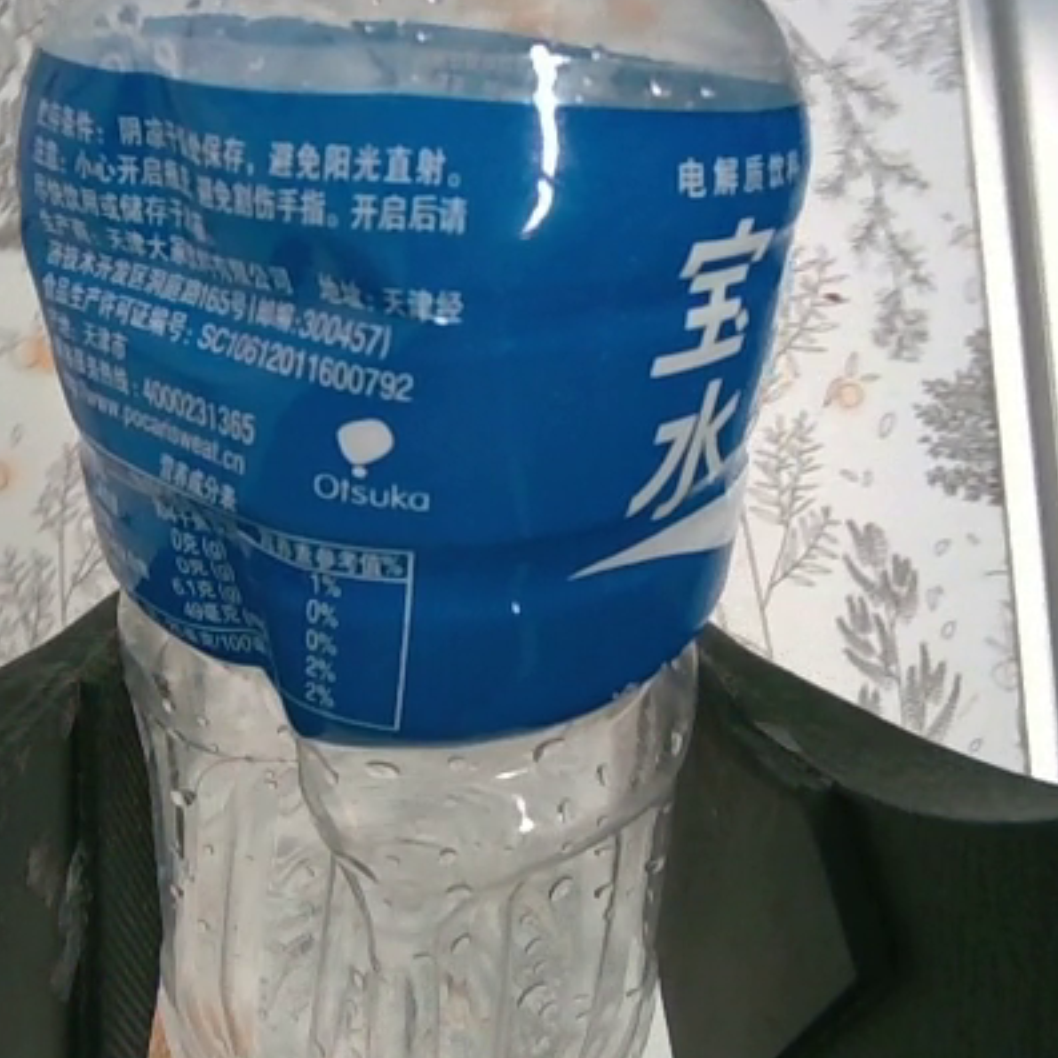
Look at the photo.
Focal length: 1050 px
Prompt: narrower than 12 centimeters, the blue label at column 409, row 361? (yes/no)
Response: Yes.

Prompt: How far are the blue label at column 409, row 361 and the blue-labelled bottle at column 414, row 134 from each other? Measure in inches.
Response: 0.5 inches.

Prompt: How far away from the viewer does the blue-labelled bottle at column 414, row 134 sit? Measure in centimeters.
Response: 5.8 centimeters.

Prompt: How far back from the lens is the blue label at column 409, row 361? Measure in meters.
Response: 0.062 meters.

